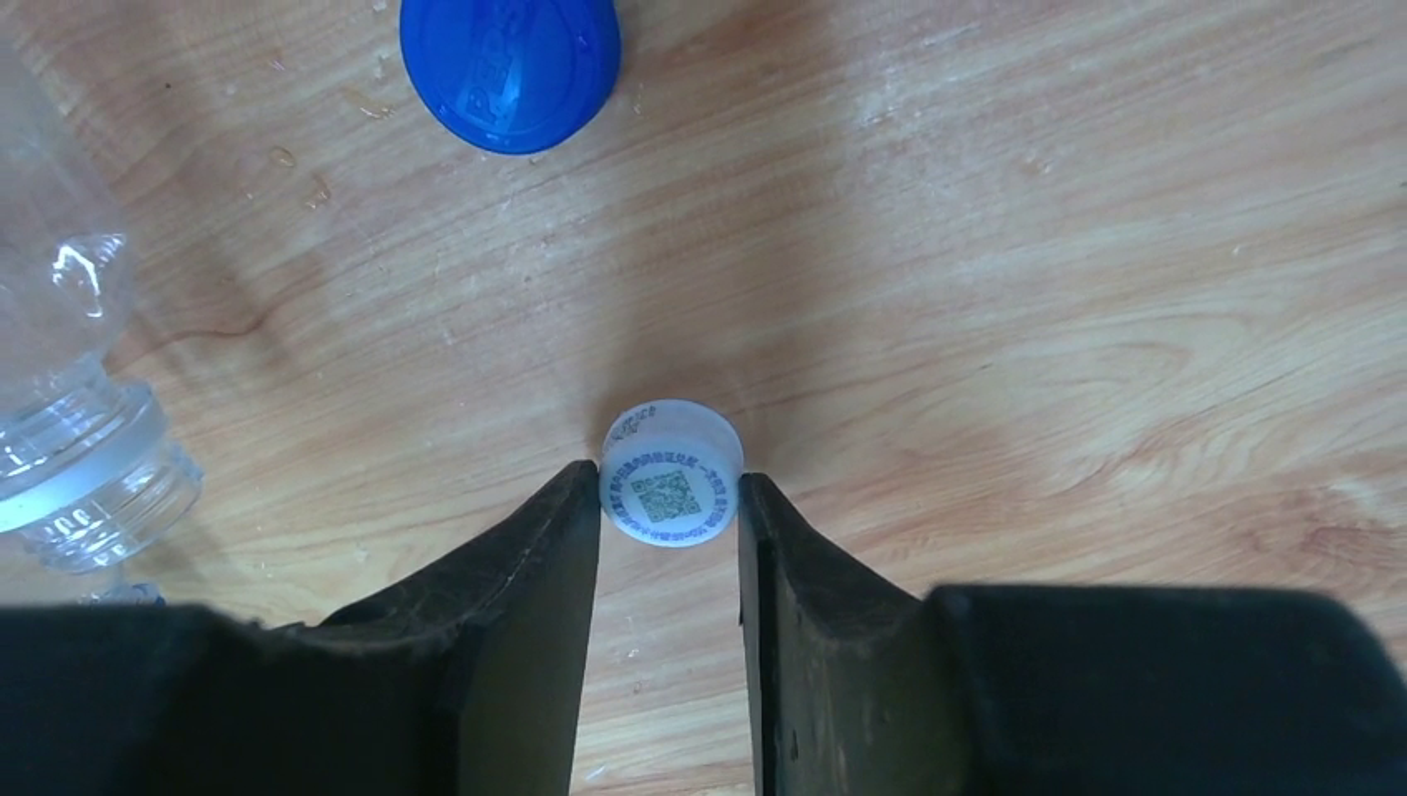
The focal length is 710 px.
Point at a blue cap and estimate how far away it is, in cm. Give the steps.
Pixel: (511, 67)
Endpoints: (408, 77), (618, 77)
Span in pixels = 618 − 408 = 210 px
Physical span ≈ 3.0 cm
Depth = focal length × physical span / span in pixels = 710 × 3.0 / 210 = 10.1 cm
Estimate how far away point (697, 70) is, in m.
0.11
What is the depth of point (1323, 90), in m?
0.11
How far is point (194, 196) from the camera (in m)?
0.13
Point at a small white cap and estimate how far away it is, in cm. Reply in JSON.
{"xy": [671, 476], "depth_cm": 13.8}
